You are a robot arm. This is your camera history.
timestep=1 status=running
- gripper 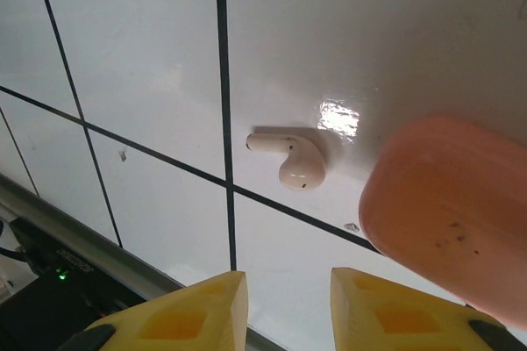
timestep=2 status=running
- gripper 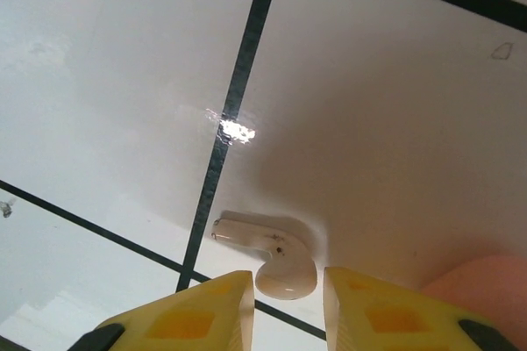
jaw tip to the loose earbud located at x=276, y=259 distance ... 8 millimeters
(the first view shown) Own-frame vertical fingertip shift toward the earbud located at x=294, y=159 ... up
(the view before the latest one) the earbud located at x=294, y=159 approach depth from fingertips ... 37 millimeters
